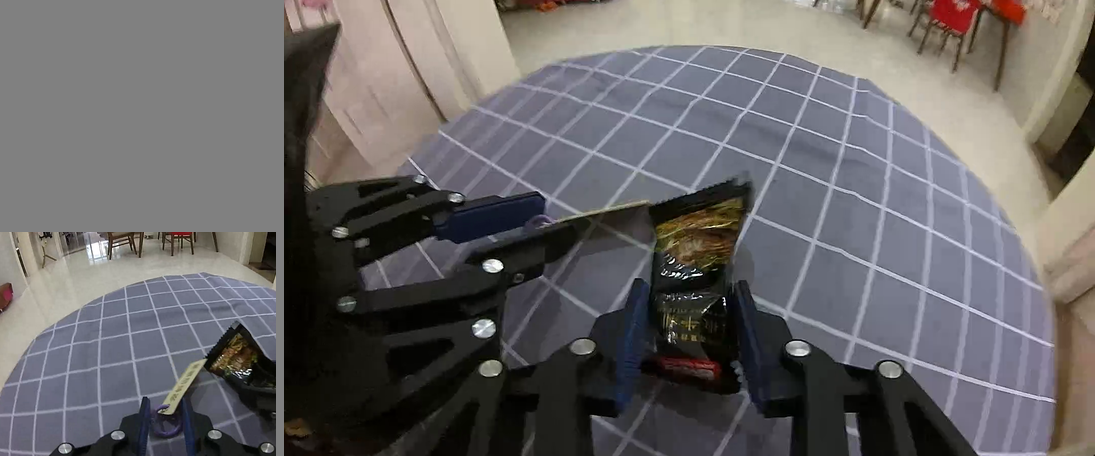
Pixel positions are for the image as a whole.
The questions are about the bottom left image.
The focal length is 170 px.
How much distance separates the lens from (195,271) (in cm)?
193.1

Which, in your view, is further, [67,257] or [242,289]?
[67,257]

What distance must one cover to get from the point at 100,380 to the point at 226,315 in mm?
151

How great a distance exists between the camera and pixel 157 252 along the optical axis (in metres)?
2.604

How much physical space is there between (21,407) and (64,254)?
14.662ft

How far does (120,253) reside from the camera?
280.1 cm

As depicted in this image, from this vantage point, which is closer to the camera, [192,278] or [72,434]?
[72,434]

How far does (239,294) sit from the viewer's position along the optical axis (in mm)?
208

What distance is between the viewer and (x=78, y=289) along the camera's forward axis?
1929 millimetres

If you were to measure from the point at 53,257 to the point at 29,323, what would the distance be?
2.616 meters

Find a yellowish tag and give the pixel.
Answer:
(185, 384)

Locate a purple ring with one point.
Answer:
[166, 423]

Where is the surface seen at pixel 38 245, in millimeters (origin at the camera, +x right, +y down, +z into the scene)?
(-2265, -2167, 2914)

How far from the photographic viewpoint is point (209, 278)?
9.71 inches

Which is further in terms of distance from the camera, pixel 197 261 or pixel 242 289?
pixel 197 261

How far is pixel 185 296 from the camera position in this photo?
0.214 m

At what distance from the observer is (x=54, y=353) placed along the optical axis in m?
0.176

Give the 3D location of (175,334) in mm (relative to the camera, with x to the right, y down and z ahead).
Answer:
(36, -9, 166)

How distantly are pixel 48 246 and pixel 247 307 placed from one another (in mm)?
4235
